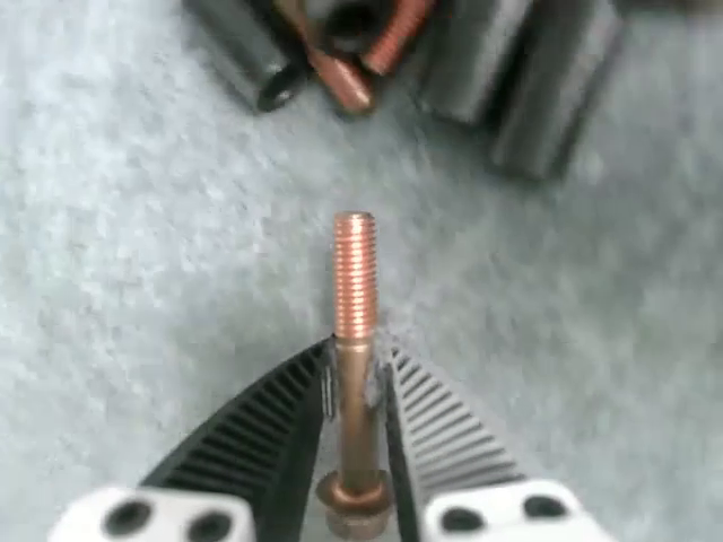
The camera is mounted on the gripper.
Estimate how far from the lens the copper bolt at (x=354, y=282) is. (Unit: inches) Round it. Don't use digits.
five inches
How far off is the surface at (x=667, y=399) from the copper bolt at (x=354, y=282)? (Unit: inches) Round it. Don't use digits.
three inches
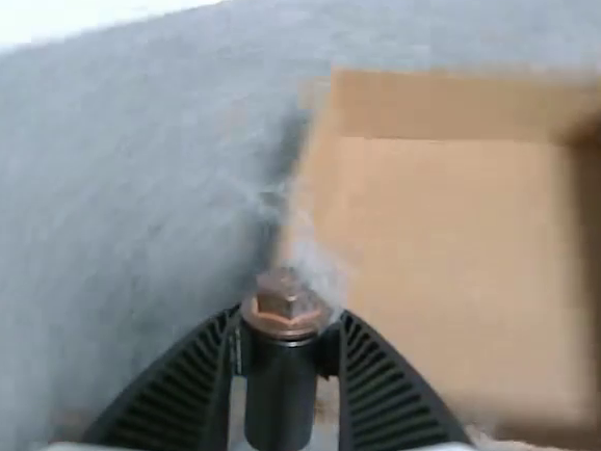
Estimate how far from the lens the cardboard box at (x=453, y=267) is. (Unit: inches) Round it. Don't use digits.
nine inches
How far off is the surface at (x=141, y=164) from the cardboard box at (x=453, y=267)? (Unit: inches) Round it. Don't use digits.
eight inches
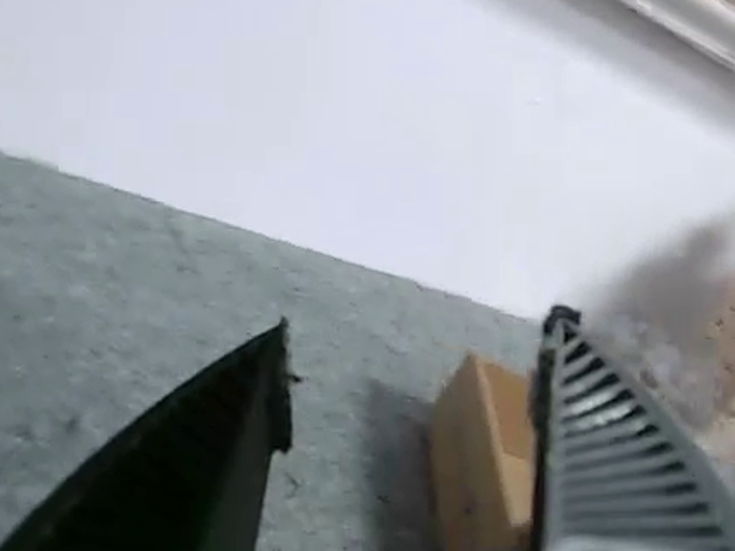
Estimate how far from the lens the white wall at (x=216, y=74) is. (Unit: inches) Round it. Don't use digits.
eighteen inches
How far off is the surface at (x=479, y=30) from the surface at (x=85, y=307)? (Unit: inches) Round it. Don't use digits.
twelve inches
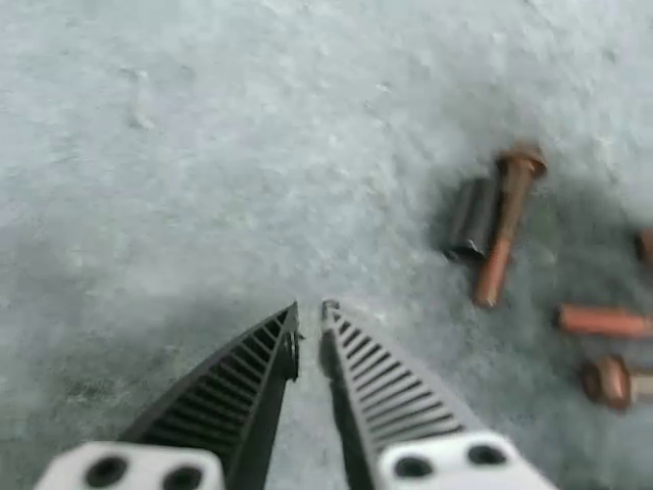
Estimate how far from the lens the bolt at (x=505, y=226) is. (Unit: inches) Round it. Don't use digits.
seven inches
How far off is the bolt at (x=505, y=226) from the surface at (x=442, y=261)? (Unit: inches) Round it. Don't use digits.
one inch
